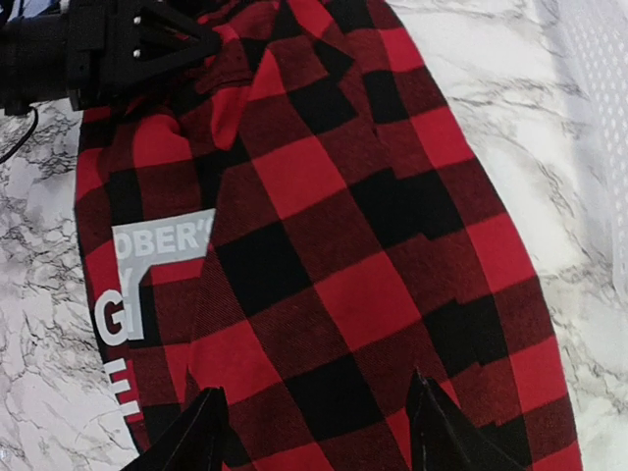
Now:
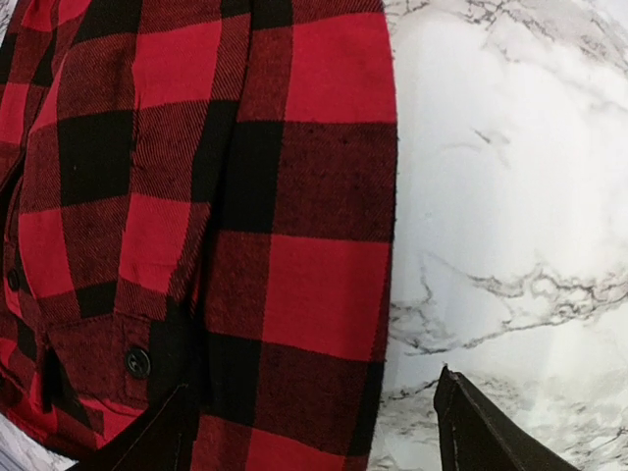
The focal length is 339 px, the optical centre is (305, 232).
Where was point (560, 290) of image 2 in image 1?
out of view
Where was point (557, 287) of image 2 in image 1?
out of view
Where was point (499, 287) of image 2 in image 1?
out of view
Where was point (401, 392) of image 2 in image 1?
out of view
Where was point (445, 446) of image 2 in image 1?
on the gripper
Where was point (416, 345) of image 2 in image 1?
out of view
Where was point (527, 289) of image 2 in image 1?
out of view
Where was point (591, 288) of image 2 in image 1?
out of view
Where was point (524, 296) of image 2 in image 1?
out of view
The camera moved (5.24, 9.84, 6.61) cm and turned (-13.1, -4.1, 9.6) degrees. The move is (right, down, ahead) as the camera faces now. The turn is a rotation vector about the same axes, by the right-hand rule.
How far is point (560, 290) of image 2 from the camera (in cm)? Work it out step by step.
Match in image 1: out of view, so can't triangulate
Estimated depth ≈ 9.8 cm
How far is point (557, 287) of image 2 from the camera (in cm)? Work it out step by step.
Match in image 1: out of view, so can't triangulate
Estimated depth ≈ 9.8 cm
